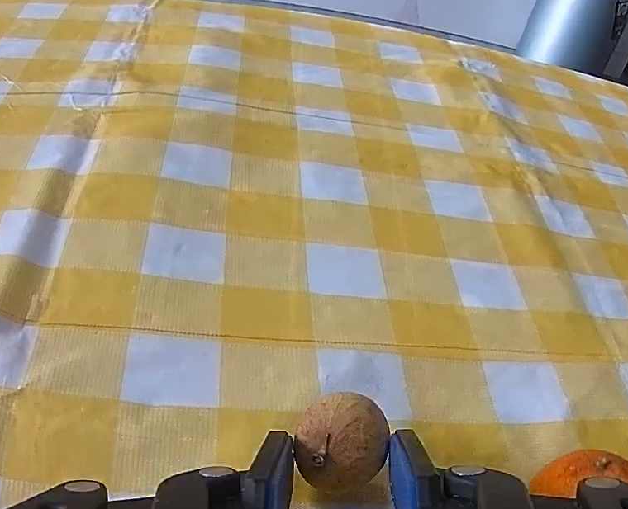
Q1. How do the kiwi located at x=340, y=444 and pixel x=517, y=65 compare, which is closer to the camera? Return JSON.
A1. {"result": "kiwi located at x=340, y=444"}

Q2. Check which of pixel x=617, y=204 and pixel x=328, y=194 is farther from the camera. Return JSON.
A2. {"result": "pixel x=617, y=204"}

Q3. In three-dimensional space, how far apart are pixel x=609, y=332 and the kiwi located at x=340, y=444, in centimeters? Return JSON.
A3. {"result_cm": 15.7}

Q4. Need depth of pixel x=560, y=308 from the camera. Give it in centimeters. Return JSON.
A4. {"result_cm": 25.0}

